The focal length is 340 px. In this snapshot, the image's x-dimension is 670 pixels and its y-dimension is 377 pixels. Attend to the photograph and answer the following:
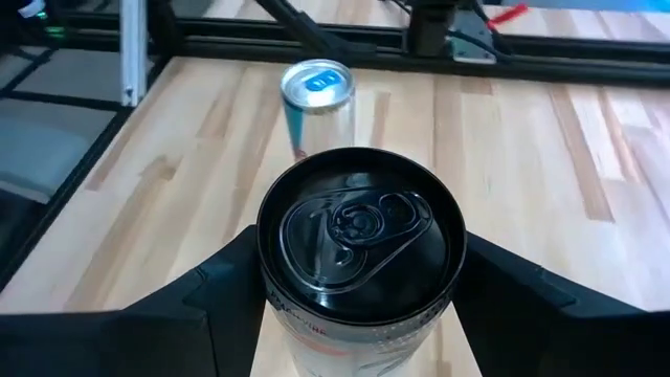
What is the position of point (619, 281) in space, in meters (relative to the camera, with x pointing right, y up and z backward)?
(0.239, -0.080, -0.282)

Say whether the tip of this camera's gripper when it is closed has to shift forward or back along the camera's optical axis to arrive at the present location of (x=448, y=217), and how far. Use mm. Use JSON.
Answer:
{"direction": "back", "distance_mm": 17}

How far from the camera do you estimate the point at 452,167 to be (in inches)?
14.13

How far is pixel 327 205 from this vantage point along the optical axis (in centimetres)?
9.4

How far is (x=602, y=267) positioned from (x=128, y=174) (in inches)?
18.47

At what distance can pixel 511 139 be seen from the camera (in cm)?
37.9

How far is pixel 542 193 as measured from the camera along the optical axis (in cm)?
33.5

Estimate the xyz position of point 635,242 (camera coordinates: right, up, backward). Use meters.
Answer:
(0.270, -0.051, -0.301)

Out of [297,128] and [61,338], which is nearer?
[61,338]

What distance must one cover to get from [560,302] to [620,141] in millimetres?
419

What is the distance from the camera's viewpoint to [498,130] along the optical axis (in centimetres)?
38.7

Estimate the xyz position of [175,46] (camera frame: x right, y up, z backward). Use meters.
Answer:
(-0.228, 0.200, -0.487)

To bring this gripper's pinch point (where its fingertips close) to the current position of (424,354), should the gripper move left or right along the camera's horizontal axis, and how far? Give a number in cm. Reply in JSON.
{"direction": "right", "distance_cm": 5.8}

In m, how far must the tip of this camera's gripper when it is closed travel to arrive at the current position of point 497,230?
0.249

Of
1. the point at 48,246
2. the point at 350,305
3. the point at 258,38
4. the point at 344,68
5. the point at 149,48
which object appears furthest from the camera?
the point at 258,38

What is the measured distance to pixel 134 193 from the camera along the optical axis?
35.4cm

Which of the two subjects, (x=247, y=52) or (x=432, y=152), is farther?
(x=247, y=52)

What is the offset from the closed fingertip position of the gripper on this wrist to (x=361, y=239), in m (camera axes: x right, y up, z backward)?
(-0.003, 0.005, 0.022)

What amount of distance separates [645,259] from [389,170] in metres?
0.324

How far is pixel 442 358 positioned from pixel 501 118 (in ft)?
0.914

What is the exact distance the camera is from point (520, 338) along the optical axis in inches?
2.72

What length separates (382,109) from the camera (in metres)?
0.415

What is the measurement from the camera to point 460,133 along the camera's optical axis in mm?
387

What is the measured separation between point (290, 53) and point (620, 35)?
470mm

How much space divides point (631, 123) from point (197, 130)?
50.5 centimetres

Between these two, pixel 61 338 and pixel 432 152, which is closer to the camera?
pixel 61 338

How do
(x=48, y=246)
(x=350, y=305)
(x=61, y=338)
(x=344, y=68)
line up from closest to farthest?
(x=61, y=338) → (x=350, y=305) → (x=344, y=68) → (x=48, y=246)
